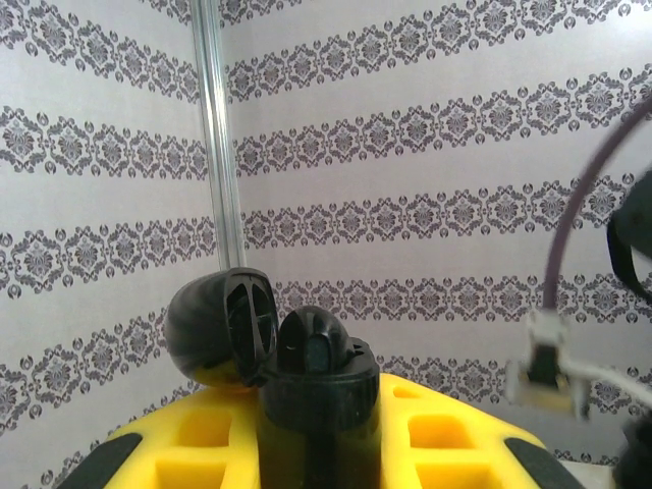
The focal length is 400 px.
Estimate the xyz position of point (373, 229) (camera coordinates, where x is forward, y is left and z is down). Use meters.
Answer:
(0.662, -0.089, -0.030)

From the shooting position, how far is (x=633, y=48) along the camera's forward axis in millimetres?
504

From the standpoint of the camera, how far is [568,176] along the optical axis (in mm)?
548

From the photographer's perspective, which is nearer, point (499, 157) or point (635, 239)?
point (635, 239)

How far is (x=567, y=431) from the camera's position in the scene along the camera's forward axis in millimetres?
587

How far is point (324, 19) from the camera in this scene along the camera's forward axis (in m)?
0.648

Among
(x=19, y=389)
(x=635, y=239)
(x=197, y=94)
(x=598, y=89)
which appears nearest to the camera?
(x=635, y=239)

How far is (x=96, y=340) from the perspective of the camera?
50.8 cm

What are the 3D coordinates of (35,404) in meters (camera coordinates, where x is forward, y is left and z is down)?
(0.435, 0.312, 0.172)

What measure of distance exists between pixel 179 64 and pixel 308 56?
0.219 m

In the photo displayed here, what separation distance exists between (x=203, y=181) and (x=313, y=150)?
207mm

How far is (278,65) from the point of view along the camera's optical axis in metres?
0.687

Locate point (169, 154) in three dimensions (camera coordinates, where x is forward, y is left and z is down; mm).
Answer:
(644, 241, -151)

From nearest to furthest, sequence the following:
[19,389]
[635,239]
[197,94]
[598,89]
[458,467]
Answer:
1. [458,467]
2. [635,239]
3. [19,389]
4. [598,89]
5. [197,94]

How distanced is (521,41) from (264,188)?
45.6 cm

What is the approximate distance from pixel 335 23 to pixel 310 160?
22.1 cm

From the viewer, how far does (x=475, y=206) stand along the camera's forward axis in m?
0.599

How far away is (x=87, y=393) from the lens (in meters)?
0.491

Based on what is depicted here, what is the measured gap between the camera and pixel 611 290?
545mm

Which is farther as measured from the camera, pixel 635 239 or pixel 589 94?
pixel 589 94

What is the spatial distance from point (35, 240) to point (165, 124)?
0.924ft

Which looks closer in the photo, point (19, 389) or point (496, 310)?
point (19, 389)

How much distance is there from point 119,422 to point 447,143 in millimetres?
609
